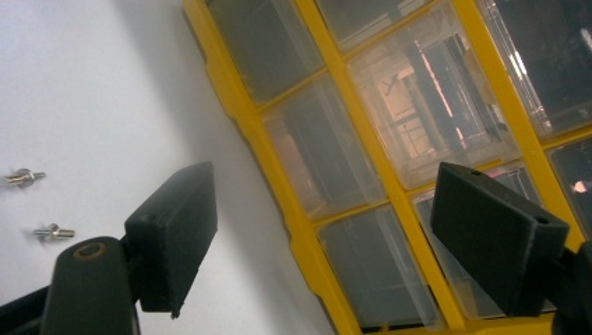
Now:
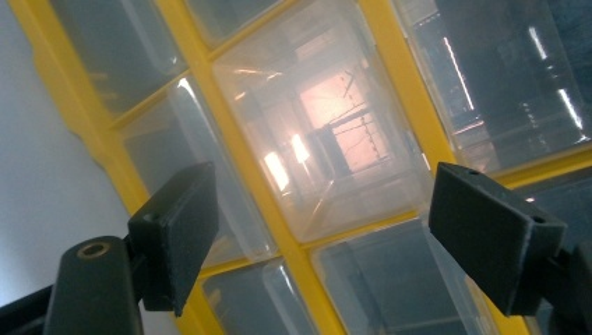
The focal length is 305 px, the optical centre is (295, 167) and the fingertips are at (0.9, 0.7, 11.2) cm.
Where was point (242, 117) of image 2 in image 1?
[366, 102]
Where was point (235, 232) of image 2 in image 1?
[359, 184]
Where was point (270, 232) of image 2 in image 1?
[382, 184]
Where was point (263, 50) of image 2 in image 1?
[384, 54]
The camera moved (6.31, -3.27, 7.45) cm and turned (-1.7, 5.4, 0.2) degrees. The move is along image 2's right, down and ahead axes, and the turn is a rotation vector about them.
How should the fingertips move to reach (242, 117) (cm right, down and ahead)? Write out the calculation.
Same point in image 1: (366, 102)
Lens distortion: small
Without the rotation = (366, 102) rotated by (1.7, -5.4, -0.2) degrees = (336, 93)
Disparity in x = 336 − 242 = 94 px
Pixels from centre = 336 − 295 = 41 px
Depth = (focal length × move right − pixels from centre × move ahead) ÷ disparity = (305 × 6.31 − 41 × 7.45) ÷ 94 = (1924.55 − 305.45) ÷ 94 = 1619.1 ÷ 94 = 17.2 cm
Right of the camera = (x − centre x) × depth ÷ focal length = (242 − 295) × 17.2 ÷ 305 = -3.0 cm
Down from the camera = (y − centre y) × depth ÷ focal length = (117 − 167) × 17.2 ÷ 305 = -2.8 cm
Offset = (right, down, depth) − fingertips = (-3.0, -2.8, 17.2) − (0.9, 0.7, 11.2) = (-3.9, -3.5, 6.0) cm
Between the fingers? no
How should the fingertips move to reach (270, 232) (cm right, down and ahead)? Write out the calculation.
Same point in image 1: (382, 184)
Lens distortion: small
Without the rotation = (382, 184) rotated by (1.7, -5.4, -0.2) degrees = (352, 174)
Disparity in x = 352 − 270 = 82 px
Pixels from centre = 352 − 295 = 57 px
Depth = (focal length × move right − pixels from centre × move ahead) ÷ disparity = (305 × 6.31 − 57 × 7.45) ÷ 82 = (1924.55 − 424.65) ÷ 82 = 1499.9 ÷ 82 = 18.3 cm
Right of the camera = (x − centre x) × depth ÷ focal length = (270 − 295) × 18.3 ÷ 305 = -1.5 cm
Down from the camera = (y − centre y) × depth ÷ focal length = (232 − 167) × 18.3 ÷ 305 = 3.9 cm
Offset = (right, down, depth) − fingertips = (-1.5, 3.9, 18.3) − (0.9, 0.7, 11.2) = (-2.4, 3.2, 7.1) cm
Between the fingers? no
